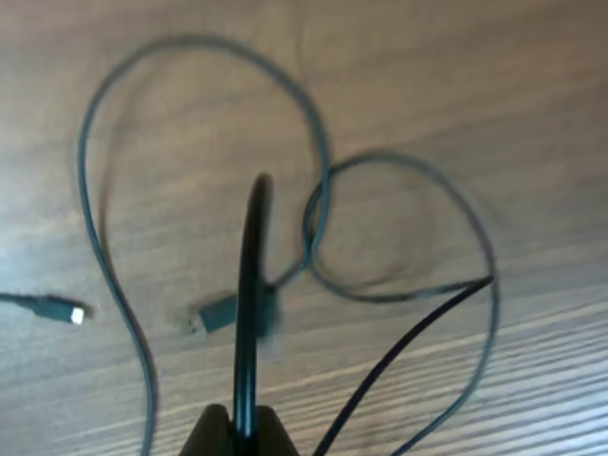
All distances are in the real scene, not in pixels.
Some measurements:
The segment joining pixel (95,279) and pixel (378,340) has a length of 0.17 m.
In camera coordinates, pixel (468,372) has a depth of 0.33 m.
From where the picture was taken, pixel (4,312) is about 0.31 m away.
